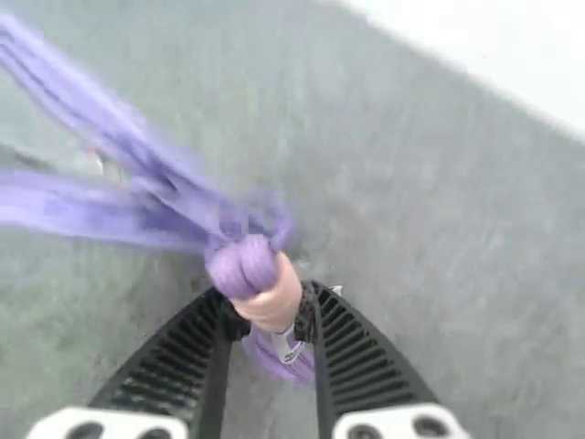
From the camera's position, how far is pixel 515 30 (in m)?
0.360

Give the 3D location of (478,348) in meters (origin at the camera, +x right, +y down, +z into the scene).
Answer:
(0.112, 0.081, 0.261)

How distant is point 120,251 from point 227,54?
21.9 centimetres

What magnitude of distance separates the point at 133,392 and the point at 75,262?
21.4cm

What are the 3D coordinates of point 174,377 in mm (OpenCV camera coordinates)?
(-27, 33, 87)

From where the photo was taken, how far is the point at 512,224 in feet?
1.043

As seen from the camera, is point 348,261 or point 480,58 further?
point 480,58

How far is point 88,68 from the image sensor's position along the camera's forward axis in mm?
359

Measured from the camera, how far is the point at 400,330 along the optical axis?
10.31 inches

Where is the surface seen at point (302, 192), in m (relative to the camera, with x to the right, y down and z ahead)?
(0.001, -0.021, 0.312)

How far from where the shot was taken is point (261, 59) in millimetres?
391

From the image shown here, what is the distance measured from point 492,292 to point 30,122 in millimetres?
365

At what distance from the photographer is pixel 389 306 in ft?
0.886

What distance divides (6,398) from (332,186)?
9.46 inches

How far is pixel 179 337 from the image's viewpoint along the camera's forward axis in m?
0.099

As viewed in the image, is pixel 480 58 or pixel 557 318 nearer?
pixel 557 318

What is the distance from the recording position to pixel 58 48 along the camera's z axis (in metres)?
0.368

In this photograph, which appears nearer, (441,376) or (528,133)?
(441,376)

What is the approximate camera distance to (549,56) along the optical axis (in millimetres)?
356

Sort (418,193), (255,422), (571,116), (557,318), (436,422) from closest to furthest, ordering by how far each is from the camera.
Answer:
1. (436,422)
2. (255,422)
3. (557,318)
4. (418,193)
5. (571,116)

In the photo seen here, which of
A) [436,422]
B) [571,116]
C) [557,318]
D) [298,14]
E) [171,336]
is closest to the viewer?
[436,422]

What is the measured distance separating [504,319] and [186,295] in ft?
0.681

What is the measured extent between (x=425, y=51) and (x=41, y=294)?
1.307ft
